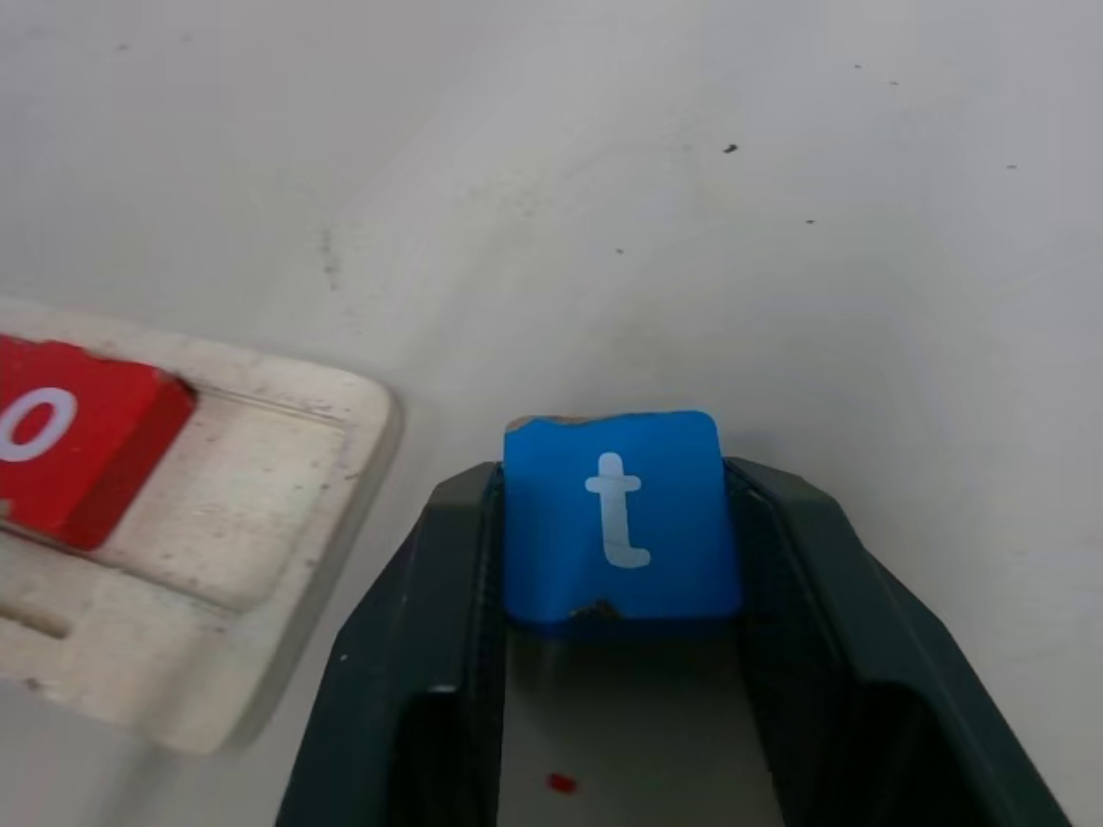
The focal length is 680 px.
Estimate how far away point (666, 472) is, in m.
0.092
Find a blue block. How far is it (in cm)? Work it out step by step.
Location: (617, 521)
Opposite edges: (614, 417), (624, 620)
Size in pixels = √((624 - 614)² + (620 - 417)²) = 203 px
Physical size ≈ 2.8 cm
Distance from the camera = focal length × physical size / size in pixels = 680 × 2.8 / 203 = 9.4 cm
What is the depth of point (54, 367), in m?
0.118
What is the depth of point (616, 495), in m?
0.091
